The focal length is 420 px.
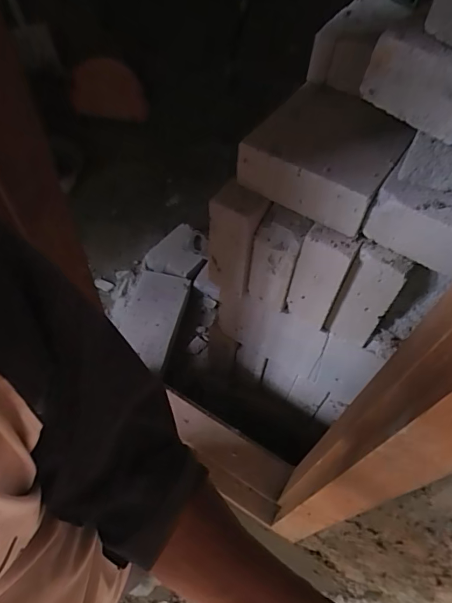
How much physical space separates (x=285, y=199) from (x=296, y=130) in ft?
0.52

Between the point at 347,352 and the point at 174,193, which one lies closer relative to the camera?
the point at 347,352

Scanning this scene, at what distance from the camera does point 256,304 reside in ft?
2.50

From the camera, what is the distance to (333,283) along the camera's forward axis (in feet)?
2.02

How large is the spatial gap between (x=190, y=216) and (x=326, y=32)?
4.602ft

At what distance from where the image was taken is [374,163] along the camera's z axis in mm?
558

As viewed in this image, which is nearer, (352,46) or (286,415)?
(352,46)

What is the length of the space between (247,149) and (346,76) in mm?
208

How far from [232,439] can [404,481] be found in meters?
0.49

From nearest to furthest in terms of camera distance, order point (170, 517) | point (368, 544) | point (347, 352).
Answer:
1. point (170, 517)
2. point (368, 544)
3. point (347, 352)

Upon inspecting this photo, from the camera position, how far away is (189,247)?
1.65 meters

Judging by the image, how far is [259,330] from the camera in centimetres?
83.2

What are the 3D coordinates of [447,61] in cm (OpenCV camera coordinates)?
(22.1, -23.9, 41.9)

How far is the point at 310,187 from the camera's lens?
1.826 feet

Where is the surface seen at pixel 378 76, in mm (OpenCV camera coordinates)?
(170, -251, 469)

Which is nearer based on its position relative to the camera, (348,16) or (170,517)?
(170,517)

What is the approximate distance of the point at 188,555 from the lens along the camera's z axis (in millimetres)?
340

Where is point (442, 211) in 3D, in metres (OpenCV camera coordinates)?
(0.261, -0.108, 0.508)

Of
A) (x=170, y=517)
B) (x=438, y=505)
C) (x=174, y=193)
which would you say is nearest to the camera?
(x=438, y=505)

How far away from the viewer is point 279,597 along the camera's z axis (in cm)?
32.8

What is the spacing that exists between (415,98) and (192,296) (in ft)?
4.00

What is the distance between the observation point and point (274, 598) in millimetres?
327

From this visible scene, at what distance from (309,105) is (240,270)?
283mm
